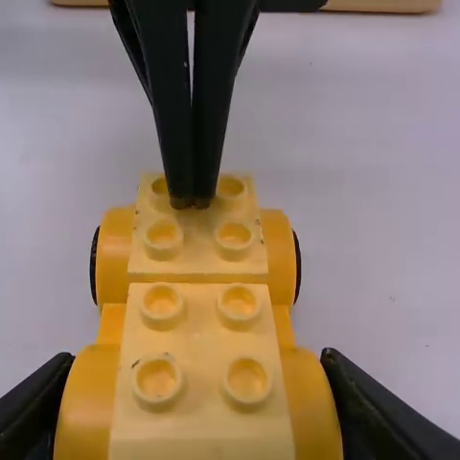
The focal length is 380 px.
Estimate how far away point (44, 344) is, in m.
0.12
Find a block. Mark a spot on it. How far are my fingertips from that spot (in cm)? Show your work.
Where the fingertips would meet: pixel (195, 372), depth ≈ 9.5 cm
Block: pixel (201, 388), depth ≈ 6.9 cm
Forward = object depth − fingertip depth = 6.9 − 9.5 = -2.6 cm
Right of the fingertips ≈ 0.1 cm
Down from the fingertips ≈ -0.7 cm
Straight-line distance = √(forward² + right² + down²) = √((-2.6)² + 0.1² + (-0.7)²) = 2.7 cm
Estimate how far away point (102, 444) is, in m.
0.07
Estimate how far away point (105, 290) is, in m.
0.10
